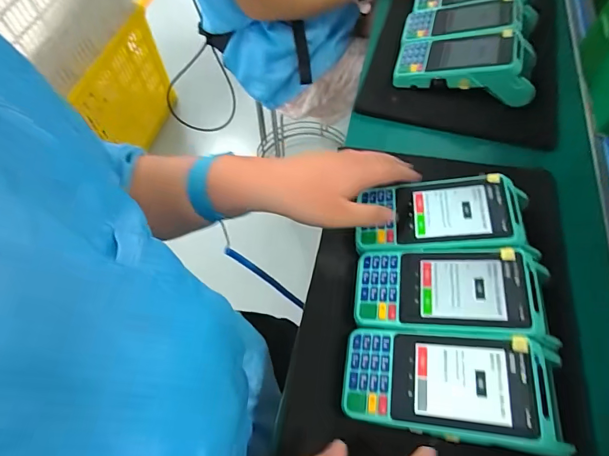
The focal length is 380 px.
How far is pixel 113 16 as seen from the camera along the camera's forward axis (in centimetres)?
120.8

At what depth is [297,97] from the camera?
32.45 inches

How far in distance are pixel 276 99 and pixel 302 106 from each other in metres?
0.057

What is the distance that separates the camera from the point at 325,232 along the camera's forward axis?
0.408 m

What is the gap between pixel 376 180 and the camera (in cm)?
34.3

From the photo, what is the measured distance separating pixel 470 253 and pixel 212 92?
55.62 inches

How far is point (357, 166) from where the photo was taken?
1.099 feet

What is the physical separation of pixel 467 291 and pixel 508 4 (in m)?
0.425

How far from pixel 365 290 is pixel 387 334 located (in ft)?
0.147

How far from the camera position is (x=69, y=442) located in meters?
0.152

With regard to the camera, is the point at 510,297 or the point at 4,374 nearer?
the point at 4,374

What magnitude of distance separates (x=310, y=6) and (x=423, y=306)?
61.1 cm

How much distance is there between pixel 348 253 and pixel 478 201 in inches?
5.29

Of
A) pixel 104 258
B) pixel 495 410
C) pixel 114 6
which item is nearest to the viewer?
pixel 104 258

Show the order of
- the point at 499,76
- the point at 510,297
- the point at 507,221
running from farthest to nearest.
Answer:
the point at 499,76 > the point at 507,221 > the point at 510,297

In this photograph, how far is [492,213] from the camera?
14.02 inches

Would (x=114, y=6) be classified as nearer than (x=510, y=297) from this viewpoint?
No

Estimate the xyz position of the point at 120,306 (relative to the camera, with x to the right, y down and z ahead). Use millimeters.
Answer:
(-90, 38, 188)

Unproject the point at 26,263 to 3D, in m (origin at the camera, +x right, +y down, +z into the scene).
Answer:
(-0.115, 0.014, 0.159)

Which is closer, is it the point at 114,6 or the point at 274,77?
the point at 274,77

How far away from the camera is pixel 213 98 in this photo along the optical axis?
5.087 feet

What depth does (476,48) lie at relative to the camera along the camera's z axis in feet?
1.618

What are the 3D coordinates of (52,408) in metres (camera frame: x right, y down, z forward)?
(-0.099, 0.071, 0.152)
